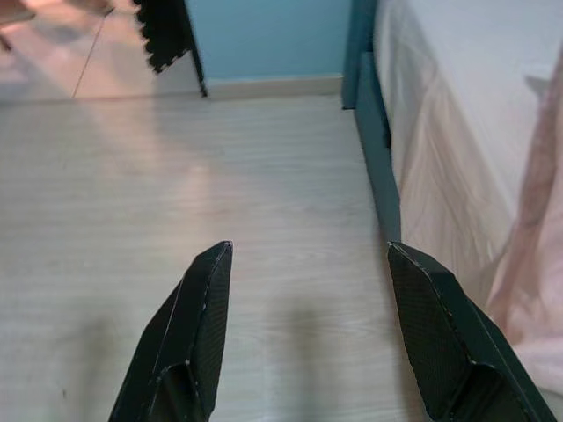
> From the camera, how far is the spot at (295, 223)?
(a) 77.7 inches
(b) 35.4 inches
(b) 35.4 inches
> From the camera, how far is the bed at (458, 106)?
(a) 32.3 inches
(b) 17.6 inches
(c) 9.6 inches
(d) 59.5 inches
(b) 17.6 inches
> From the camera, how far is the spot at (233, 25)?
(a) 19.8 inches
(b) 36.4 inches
(b) 36.4 inches
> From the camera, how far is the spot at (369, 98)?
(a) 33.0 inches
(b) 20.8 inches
(a) 33.0 inches
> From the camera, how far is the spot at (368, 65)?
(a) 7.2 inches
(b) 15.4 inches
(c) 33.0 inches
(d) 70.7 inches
(c) 33.0 inches
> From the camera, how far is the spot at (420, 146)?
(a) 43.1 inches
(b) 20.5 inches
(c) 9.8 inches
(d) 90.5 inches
(b) 20.5 inches
